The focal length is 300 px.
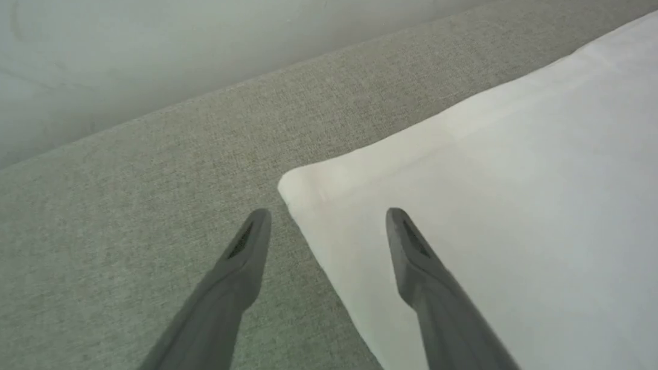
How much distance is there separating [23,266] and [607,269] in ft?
0.81

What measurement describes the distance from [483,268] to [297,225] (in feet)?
0.25

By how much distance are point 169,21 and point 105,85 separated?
3.27 inches

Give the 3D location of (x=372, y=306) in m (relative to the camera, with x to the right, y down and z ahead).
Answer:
(0.016, 0.046, 0.114)

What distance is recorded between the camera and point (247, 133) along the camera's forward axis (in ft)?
0.51

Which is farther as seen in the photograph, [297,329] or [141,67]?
[141,67]

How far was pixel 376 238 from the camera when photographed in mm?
126

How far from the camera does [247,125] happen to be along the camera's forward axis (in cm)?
15.8

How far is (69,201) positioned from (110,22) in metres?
0.12

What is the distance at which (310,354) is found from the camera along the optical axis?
111mm

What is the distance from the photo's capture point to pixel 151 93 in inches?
10.07

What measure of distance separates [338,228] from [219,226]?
2.07 inches

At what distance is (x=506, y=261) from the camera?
0.381 feet

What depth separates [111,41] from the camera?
0.20 metres

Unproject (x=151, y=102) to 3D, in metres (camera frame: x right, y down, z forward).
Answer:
(-0.159, -0.074, 0.267)

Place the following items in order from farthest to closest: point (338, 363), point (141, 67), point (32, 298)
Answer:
point (141, 67) > point (32, 298) > point (338, 363)

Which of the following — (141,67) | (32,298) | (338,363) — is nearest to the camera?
(338,363)

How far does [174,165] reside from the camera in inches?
5.84

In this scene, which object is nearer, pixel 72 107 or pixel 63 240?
pixel 63 240

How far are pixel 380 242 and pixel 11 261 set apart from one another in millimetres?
170

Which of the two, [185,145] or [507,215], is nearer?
[507,215]

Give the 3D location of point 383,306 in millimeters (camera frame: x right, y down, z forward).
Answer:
(20, 46, 113)

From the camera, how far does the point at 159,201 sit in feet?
0.46
